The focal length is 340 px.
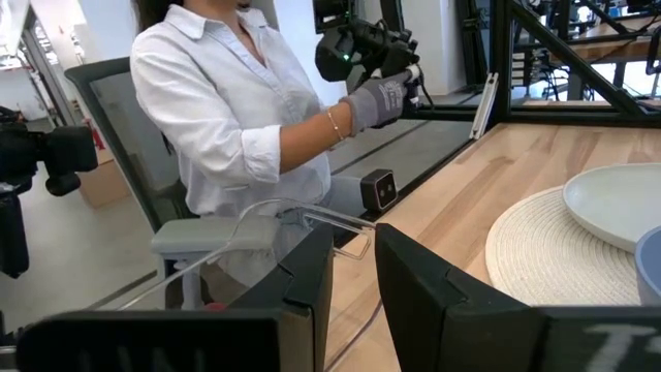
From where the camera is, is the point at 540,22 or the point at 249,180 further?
the point at 540,22

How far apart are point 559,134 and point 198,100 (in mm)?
651

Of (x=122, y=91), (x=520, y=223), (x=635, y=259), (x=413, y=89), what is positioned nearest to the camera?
(x=635, y=259)

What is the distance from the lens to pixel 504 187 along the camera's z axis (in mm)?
491

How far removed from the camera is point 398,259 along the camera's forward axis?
8.4 centimetres

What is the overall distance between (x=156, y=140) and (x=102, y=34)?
258.8 centimetres

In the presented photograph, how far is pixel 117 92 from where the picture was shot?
0.669 m

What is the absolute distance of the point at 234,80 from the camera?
555mm

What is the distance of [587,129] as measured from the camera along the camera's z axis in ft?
2.086

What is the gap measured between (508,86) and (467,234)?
1.601ft

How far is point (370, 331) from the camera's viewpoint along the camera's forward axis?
11.98 inches

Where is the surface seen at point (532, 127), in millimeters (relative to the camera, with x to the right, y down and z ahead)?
(427, -126, 703)

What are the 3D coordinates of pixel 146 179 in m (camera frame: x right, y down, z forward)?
(-0.388, -0.017, 0.705)

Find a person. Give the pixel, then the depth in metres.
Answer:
(248, 123), 0.568 metres

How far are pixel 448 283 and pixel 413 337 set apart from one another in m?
0.016

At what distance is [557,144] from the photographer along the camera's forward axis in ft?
1.971

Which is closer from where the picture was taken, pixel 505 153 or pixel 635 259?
pixel 635 259

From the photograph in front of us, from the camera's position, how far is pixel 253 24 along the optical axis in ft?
1.982
